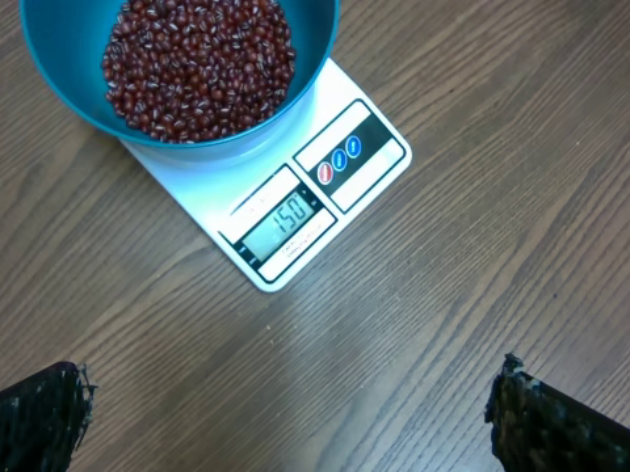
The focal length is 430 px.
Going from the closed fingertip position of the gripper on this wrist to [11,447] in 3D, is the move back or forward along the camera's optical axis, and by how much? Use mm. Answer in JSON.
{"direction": "back", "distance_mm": 25}

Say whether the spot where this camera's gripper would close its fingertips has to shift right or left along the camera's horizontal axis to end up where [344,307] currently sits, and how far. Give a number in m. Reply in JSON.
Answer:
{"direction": "right", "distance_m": 0.027}

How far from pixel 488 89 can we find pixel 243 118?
0.678 feet

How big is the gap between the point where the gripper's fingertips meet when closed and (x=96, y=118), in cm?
18.9

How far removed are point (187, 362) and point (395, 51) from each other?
287 mm

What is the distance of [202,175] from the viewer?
0.950 ft

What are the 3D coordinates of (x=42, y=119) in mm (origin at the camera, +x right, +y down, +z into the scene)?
(-202, -86, 304)

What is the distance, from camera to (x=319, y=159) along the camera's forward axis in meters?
0.305

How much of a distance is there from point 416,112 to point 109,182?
0.788 feet

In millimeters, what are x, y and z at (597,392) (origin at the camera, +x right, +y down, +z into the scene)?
(213, 119, 330)

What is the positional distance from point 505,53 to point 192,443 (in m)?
0.386

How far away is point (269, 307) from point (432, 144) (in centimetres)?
17.7

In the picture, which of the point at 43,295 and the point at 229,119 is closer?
the point at 229,119

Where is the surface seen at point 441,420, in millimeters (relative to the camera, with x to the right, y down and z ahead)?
(92, 134, 313)

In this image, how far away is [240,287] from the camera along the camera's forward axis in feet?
1.006

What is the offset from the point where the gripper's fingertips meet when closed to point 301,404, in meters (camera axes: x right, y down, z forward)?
(-0.004, 0.086, 0.207)

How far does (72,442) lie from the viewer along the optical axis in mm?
90

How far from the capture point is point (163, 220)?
0.306m

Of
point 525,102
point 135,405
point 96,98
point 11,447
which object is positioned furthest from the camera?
point 525,102

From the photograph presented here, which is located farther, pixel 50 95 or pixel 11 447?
pixel 50 95

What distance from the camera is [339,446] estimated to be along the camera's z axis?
302 mm

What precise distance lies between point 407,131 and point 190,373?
242 mm

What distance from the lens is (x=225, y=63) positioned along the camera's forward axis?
26.6 centimetres

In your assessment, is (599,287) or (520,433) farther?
(599,287)

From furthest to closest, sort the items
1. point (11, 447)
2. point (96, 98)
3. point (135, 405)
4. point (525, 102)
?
point (525, 102) > point (135, 405) > point (96, 98) > point (11, 447)

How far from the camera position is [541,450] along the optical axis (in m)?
0.081

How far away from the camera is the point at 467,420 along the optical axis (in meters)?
0.316
